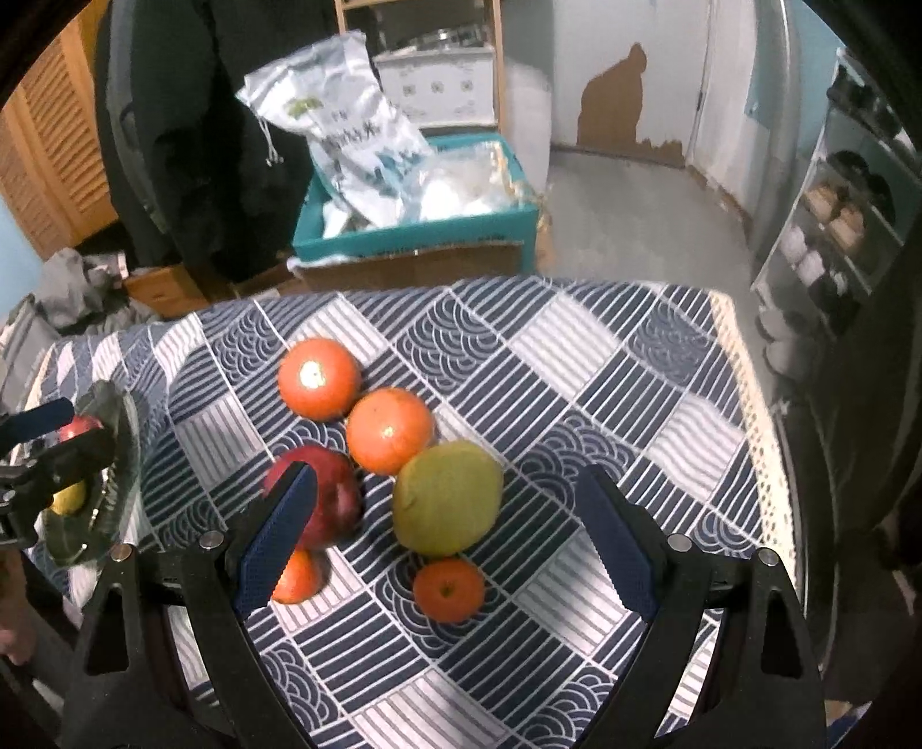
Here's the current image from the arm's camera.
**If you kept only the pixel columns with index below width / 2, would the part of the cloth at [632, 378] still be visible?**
No.

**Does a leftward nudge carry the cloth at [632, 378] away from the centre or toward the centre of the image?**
Toward the centre.

